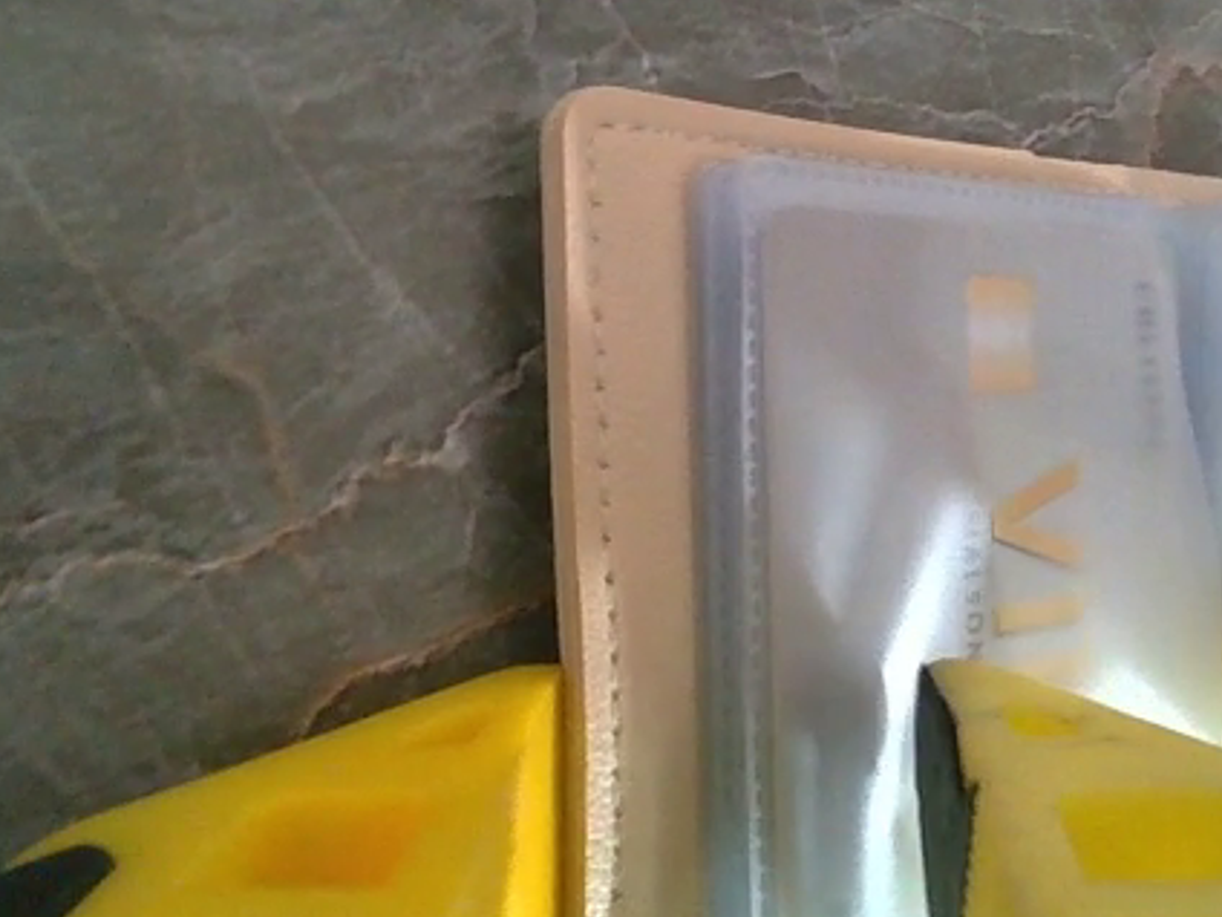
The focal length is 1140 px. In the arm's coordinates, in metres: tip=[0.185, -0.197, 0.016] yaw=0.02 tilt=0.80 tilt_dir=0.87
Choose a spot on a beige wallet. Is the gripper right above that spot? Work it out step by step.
Beige wallet: pixel (623, 151)
Where the gripper would land: (761, 725)
Gap right in the image ≈ -0.012 m
Gap up in the image ≈ 0.047 m
Image right, in the arm's axes = (cos(yaw), sin(yaw)) = (cos(0.02), sin(0.02)) = (1.000, 0.020)
Image up, in the arm's axes = (-sin(yaw), cos(yaw)) = (-0.020, 1.000)
Move = gap right · image right + gap up · image up = -0.012 · (1.000, 0.020) + 0.047 · (-0.020, 1.000) = (-0.013, 0.047) m
New position = tip + move = (0.185, -0.197) + (-0.013, 0.047) = (0.172, -0.150) m
Distance to move = √((-0.013)² + 0.047²) = 0.049 m
Lined up (within 0.02 m)? 0.049 ≥ 0.02, so no
